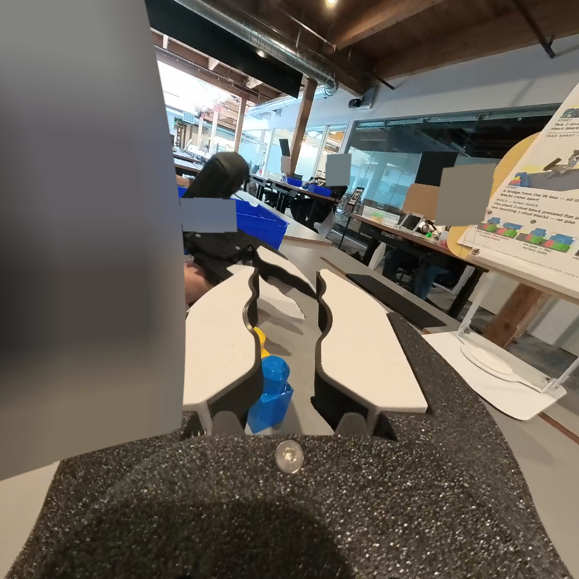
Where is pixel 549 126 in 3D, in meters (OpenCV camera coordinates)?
(0.421, -0.264, 0.394)

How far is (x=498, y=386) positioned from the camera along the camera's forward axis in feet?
1.175

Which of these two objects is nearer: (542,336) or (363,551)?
(363,551)

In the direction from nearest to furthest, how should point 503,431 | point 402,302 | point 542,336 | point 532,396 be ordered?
point 503,431, point 532,396, point 402,302, point 542,336

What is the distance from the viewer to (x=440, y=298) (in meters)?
3.269

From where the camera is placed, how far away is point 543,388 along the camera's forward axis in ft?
1.213

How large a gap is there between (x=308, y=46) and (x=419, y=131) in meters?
2.521

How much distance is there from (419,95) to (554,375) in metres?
4.573

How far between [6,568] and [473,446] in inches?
8.05

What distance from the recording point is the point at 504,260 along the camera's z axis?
14.66 inches

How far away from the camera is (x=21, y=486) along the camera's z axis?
0.452 feet

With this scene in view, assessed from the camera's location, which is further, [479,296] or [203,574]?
[479,296]

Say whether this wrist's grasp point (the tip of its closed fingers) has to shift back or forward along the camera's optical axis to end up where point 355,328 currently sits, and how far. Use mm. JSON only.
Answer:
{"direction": "back", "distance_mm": 57}

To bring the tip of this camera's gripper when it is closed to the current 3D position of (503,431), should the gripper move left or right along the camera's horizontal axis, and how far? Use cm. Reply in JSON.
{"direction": "right", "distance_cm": 24.9}

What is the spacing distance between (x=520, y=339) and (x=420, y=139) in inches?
146.58

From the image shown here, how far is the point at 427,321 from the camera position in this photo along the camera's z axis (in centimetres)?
52.4

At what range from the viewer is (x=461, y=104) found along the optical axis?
3618 millimetres

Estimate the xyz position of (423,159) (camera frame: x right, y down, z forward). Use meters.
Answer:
(1.025, -0.995, 1.857)

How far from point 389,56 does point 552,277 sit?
6.200 meters

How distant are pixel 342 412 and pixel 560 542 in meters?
0.278

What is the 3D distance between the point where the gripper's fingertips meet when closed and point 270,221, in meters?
0.411

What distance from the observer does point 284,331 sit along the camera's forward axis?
346 millimetres

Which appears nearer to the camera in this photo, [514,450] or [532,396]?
[514,450]

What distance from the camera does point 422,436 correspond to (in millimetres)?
55

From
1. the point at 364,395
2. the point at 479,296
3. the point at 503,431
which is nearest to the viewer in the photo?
the point at 364,395

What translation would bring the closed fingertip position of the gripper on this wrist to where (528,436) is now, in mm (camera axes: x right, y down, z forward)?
(280, 183, 141)

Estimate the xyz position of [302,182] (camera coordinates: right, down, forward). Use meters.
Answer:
(0.224, -1.786, 4.058)
